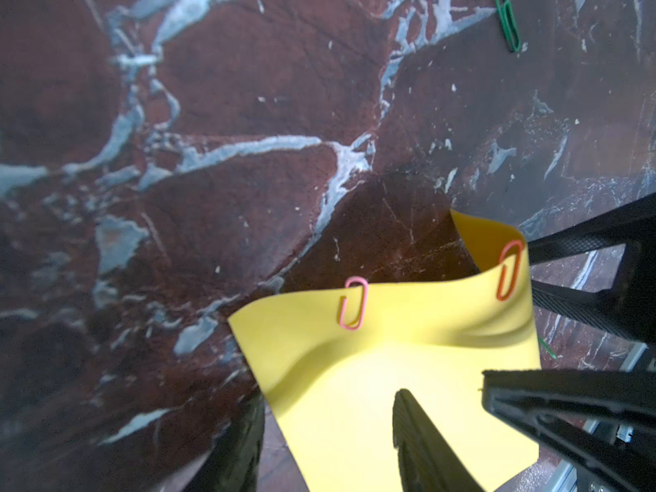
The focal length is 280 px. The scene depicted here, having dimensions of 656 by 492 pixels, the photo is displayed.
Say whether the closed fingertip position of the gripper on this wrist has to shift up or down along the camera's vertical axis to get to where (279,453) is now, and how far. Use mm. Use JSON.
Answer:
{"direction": "down", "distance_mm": 24}

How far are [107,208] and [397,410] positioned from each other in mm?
101

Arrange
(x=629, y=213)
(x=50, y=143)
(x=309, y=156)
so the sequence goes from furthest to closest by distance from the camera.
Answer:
(x=629, y=213) → (x=309, y=156) → (x=50, y=143)

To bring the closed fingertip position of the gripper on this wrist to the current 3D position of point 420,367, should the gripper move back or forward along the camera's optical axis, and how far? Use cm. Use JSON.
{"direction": "forward", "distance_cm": 2.9}

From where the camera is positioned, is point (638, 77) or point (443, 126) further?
point (638, 77)

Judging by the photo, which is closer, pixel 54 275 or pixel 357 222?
pixel 54 275

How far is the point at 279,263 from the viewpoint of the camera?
0.093 metres

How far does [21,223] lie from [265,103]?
6.4cm

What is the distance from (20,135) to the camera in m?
0.059

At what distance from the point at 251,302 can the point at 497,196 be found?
0.135 meters

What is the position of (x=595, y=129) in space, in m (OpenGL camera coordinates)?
(0.188, 0.077, -0.191)

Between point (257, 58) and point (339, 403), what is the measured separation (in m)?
0.117

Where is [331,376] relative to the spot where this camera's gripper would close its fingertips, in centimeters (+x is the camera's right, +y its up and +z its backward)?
(0.0, 0.2, -1.2)

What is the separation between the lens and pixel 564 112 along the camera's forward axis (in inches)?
6.55

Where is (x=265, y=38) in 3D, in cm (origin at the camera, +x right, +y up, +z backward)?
(-1.8, 5.6, -7.9)

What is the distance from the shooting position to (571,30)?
155 millimetres

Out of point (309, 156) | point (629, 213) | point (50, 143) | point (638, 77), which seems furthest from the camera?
point (638, 77)

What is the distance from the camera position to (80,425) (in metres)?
0.073

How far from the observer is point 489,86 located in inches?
5.09

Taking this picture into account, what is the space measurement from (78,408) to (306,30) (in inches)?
4.65

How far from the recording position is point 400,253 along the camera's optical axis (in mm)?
119

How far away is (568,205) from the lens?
19.0cm

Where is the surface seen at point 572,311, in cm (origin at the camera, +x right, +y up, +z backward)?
(12.3, -3.1, -13.8)

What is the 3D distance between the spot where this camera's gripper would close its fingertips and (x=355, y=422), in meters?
0.031

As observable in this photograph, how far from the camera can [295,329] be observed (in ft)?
0.324

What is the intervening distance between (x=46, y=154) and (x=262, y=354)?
0.075 metres
